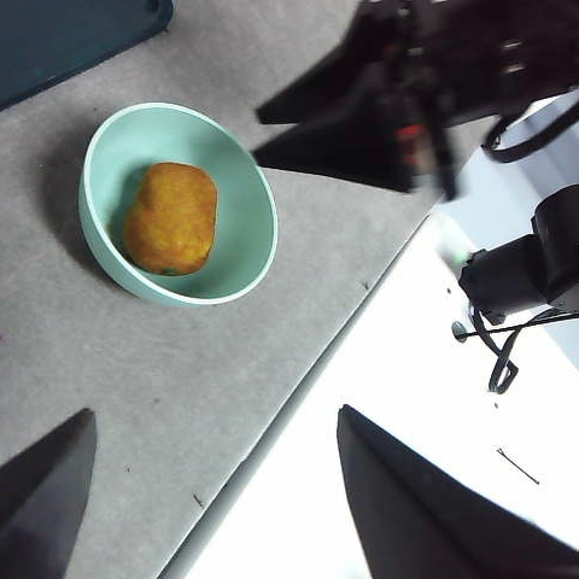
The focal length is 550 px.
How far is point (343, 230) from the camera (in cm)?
44.6
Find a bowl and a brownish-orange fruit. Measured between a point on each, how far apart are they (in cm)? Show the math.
Bowl: pixel (113, 169), depth ≈ 33.1 cm
Brownish-orange fruit: pixel (171, 217), depth ≈ 30.7 cm
Gap across the image ≈ 4.9 cm
Depth gap = 33.1 - 30.7 = 2.4 cm
Straight-line distance = √(gap across the image² + depth gap²) = √(4.9² + 2.4²) = 5.5 cm
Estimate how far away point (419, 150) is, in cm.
26.3
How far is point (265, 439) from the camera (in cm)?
34.6
